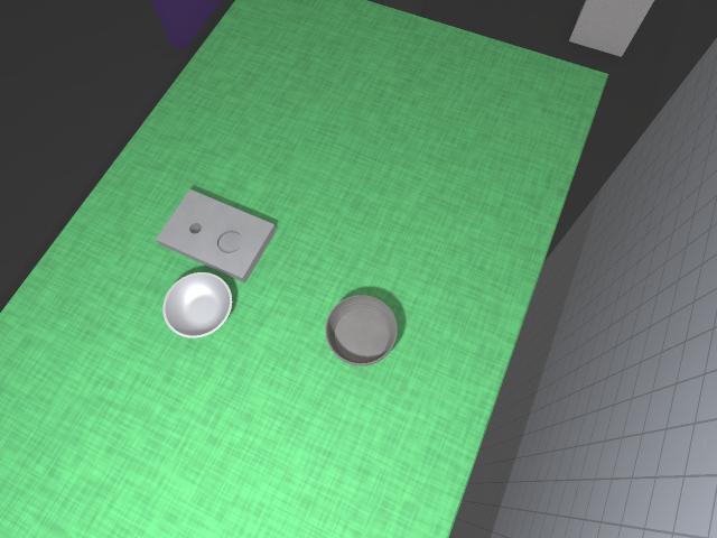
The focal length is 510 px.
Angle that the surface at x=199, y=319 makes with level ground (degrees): 1°
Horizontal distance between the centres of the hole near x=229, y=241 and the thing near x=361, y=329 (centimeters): 21 centimetres
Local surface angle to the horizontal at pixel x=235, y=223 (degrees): 0°
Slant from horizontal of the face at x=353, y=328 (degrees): 0°
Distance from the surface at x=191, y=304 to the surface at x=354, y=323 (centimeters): 21 centimetres
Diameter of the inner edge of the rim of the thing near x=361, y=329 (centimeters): 8 centimetres
